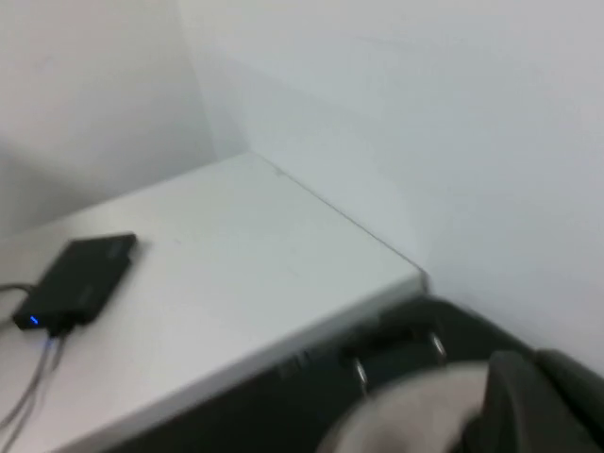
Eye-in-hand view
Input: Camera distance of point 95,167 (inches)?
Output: 40.0 inches
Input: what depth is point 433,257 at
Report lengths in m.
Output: 0.620 meters
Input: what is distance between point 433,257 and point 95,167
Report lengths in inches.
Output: 25.9 inches
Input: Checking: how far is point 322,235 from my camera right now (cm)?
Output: 75.7 centimeters
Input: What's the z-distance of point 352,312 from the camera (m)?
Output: 0.637 meters
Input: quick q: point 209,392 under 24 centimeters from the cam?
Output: no
